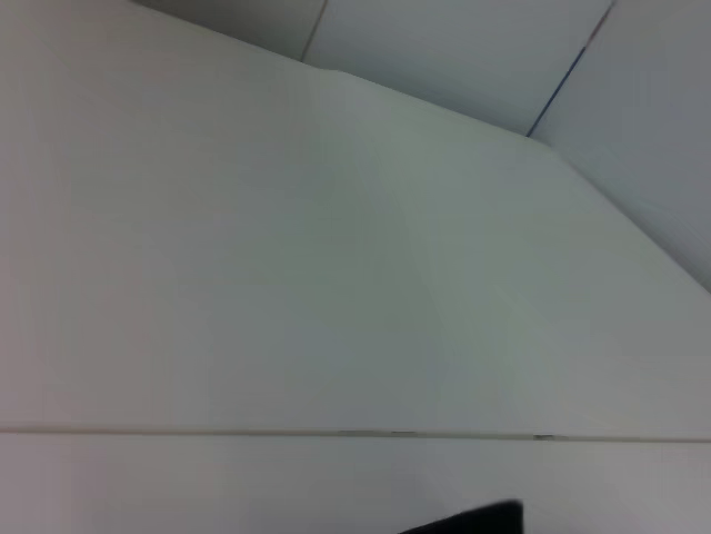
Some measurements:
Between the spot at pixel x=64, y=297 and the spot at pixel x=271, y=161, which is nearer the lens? the spot at pixel x=64, y=297
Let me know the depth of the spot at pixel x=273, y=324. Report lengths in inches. approximately 15.0 in
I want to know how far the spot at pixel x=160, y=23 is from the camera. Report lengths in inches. approximately 27.2 in
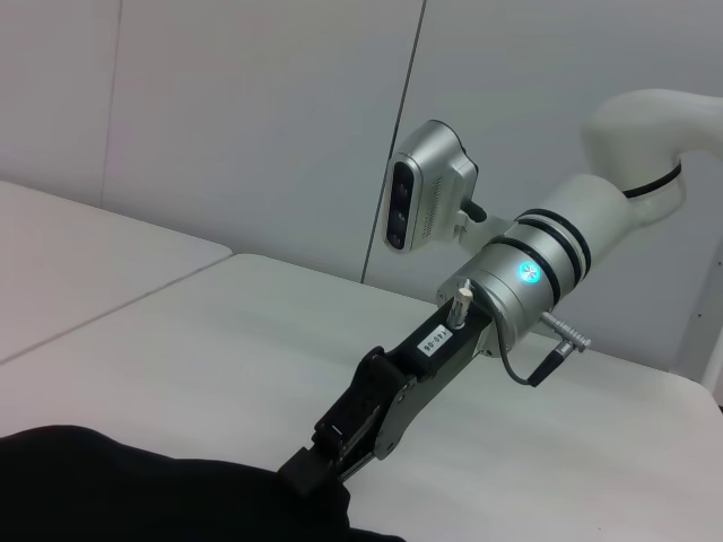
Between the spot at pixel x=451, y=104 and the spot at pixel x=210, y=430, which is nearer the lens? the spot at pixel x=210, y=430
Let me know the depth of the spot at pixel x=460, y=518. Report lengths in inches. approximately 17.6 in
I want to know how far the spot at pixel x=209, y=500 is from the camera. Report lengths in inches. approximately 15.5 in
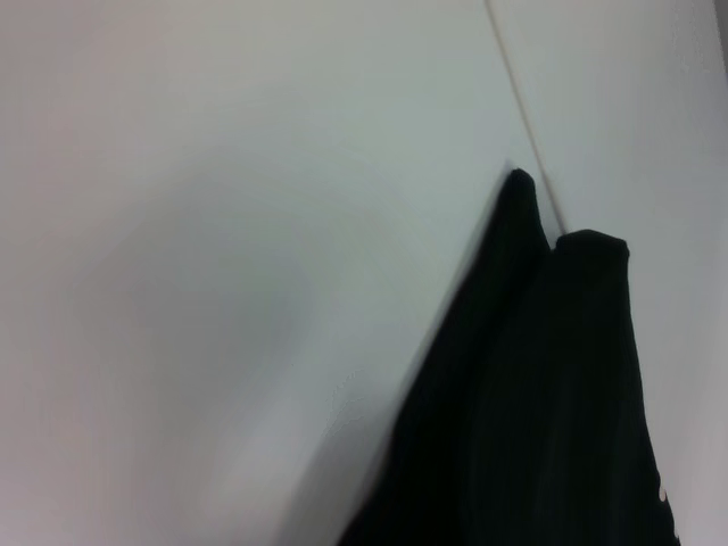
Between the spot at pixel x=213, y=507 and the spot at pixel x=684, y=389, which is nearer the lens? the spot at pixel x=213, y=507
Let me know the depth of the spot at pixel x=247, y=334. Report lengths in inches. approximately 6.6 in
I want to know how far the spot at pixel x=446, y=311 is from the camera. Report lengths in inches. approximately 9.8 in
